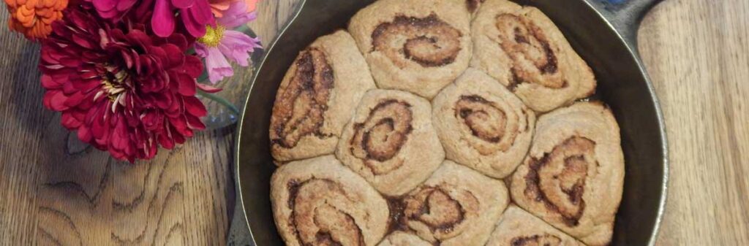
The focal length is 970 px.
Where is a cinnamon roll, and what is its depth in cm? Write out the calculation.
Pixel: (317, 98)
Endpoints: (283, 160), (350, 36)
Apparent span = sqrt((350 - 283)^2 + (160 - 36)^2) = 141 px
Real span: about 9.3 cm
Distance from the camera = focal length * real span / apparent span = 970 * 9.3 / 141 = 64.0 cm
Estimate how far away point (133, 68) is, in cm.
52.0
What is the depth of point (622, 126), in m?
0.65
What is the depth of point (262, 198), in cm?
65.5
